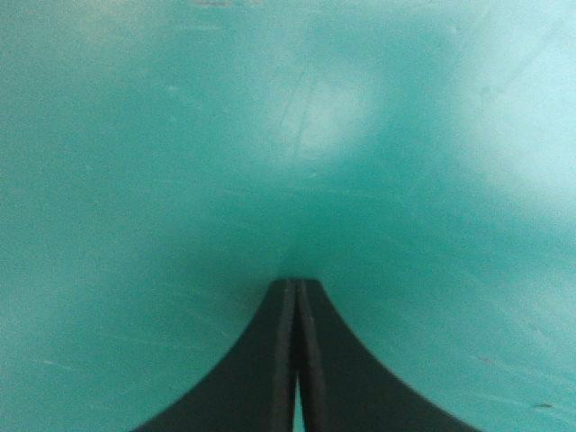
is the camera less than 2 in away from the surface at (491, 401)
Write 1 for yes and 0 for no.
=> 0
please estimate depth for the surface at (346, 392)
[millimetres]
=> 69 mm.
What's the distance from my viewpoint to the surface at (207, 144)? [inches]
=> 4.2 in.
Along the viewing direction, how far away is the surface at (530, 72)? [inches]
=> 3.5 in.
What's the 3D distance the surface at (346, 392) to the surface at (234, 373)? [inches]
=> 0.8 in.
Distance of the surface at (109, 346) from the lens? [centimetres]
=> 13.7 cm.
